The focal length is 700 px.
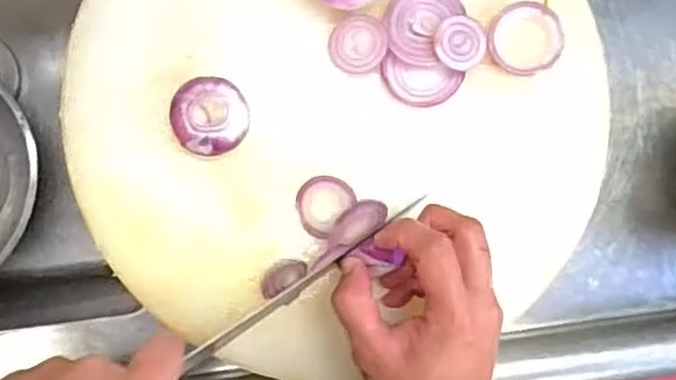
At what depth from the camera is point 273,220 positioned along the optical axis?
18.53 inches

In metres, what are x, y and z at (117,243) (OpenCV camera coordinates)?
(-0.140, 0.034, 0.442)

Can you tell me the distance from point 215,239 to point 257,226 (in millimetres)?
29

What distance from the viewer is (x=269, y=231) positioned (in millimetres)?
470

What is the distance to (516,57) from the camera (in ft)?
1.541

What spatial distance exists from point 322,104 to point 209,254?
12.5 cm

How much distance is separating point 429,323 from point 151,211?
7.43 inches

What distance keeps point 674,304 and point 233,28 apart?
410mm

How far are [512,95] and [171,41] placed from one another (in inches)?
9.08

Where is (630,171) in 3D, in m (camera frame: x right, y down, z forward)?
(0.235, -0.015, 0.569)

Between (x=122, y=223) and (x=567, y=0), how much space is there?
33.2cm

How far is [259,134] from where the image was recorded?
1.530 ft

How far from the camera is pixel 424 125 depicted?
480 mm

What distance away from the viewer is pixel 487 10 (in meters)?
0.469

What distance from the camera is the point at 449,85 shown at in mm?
476

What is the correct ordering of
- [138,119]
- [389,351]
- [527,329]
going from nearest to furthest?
[389,351] < [138,119] < [527,329]

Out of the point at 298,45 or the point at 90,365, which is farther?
the point at 298,45

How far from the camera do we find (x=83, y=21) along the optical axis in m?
0.440

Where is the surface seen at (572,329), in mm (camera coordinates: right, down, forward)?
(186, 110, 568)

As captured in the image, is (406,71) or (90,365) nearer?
(90,365)

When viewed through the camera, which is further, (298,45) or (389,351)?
(298,45)

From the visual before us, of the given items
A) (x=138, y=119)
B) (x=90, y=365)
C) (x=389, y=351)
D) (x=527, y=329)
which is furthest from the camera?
(x=527, y=329)

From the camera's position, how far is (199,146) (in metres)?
0.435
